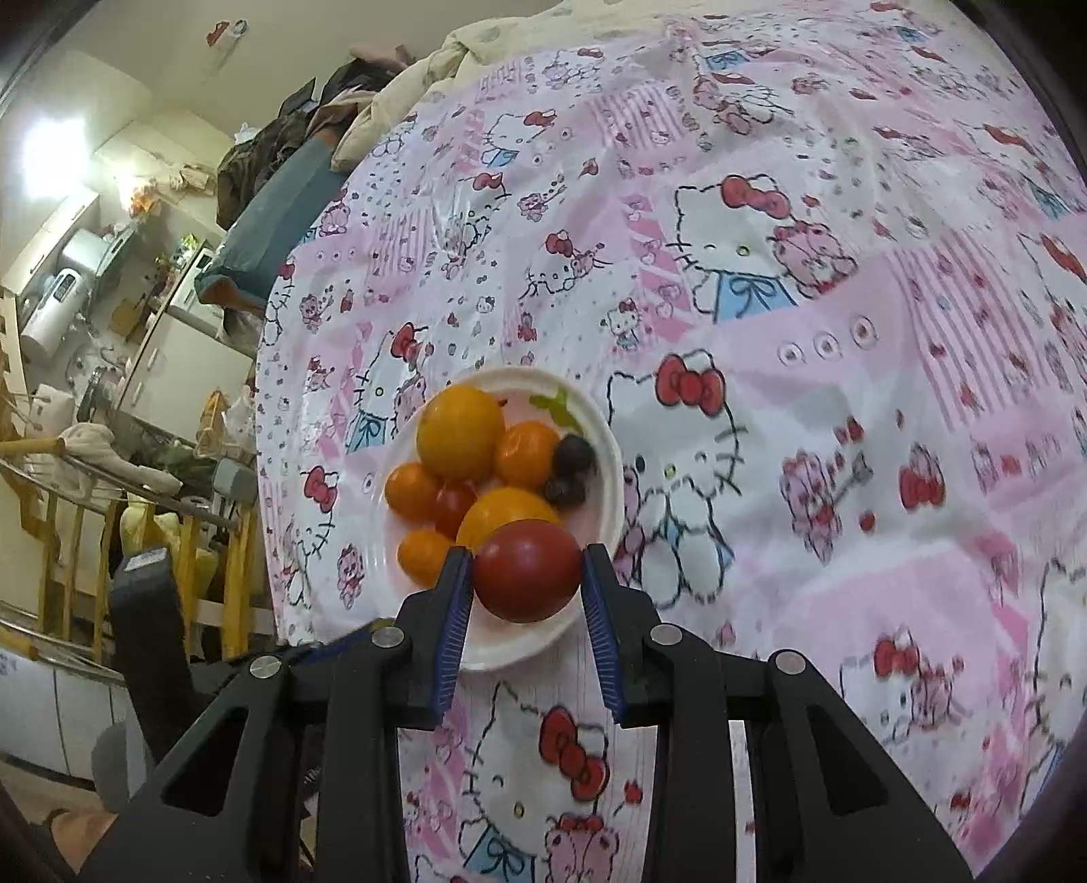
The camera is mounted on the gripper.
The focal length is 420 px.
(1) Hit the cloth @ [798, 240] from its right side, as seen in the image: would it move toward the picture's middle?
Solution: Yes
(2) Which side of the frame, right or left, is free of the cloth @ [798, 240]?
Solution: Left
